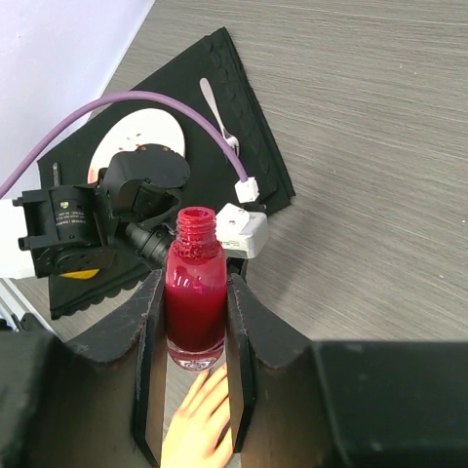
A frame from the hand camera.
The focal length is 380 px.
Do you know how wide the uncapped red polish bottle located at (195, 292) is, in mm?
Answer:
20 millimetres.
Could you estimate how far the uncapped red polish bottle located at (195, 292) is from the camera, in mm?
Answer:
116 millimetres.
